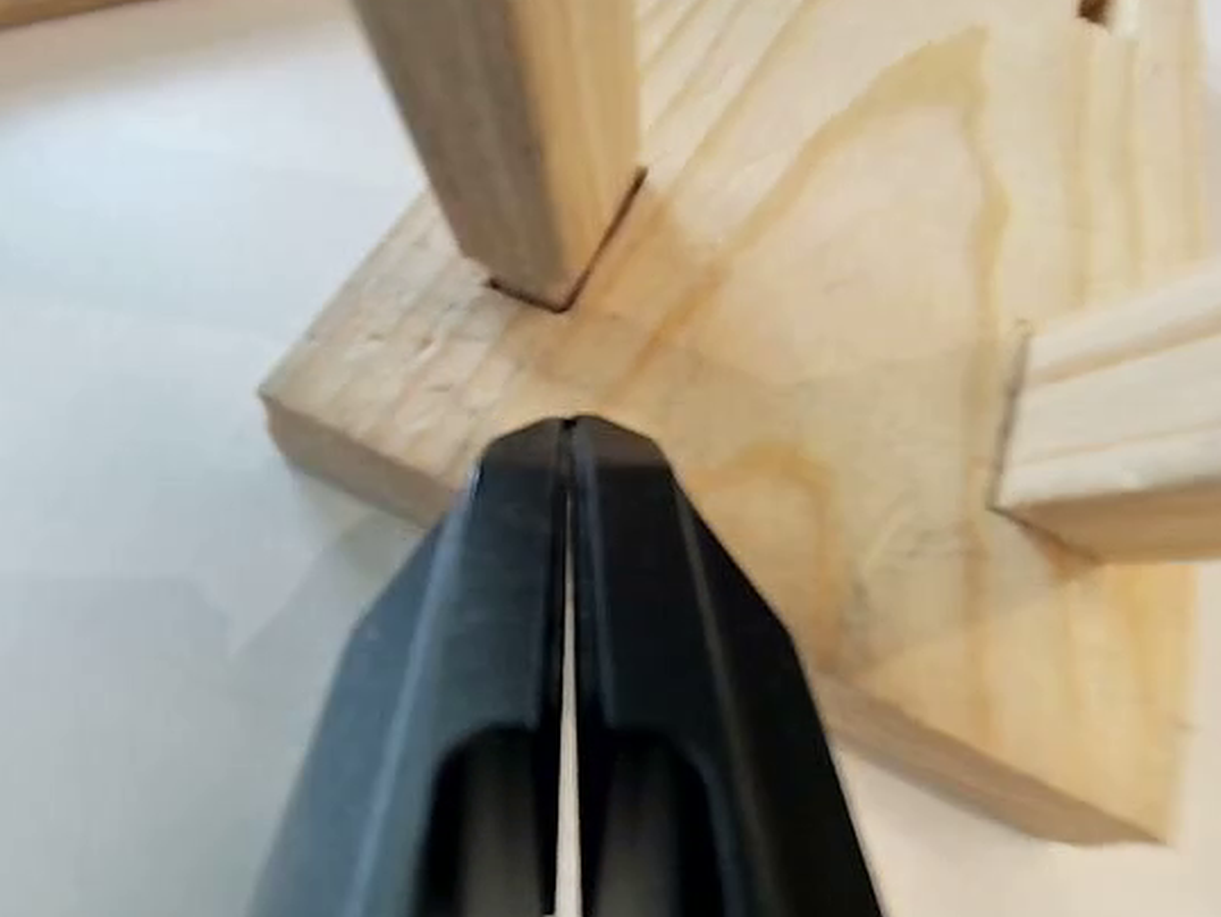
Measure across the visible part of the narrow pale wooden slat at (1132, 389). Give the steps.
Actual size ≈ 3.6 cm
Endpoints: (1132, 298), (1132, 559)
Size in the image = 559 - 298 = 261 px
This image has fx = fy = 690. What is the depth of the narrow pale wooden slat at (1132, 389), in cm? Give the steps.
Depth = focal length * actual size / size in the image = 690 * 3.6 / 261 = 9.5 cm
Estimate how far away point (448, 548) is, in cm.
7.0
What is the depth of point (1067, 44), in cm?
15.5
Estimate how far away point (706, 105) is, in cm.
13.5
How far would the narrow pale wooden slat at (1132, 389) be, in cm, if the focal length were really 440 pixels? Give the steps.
Depth = focal length * actual size / size in the image = 440 * 3.6 / 261 = 6.1 cm
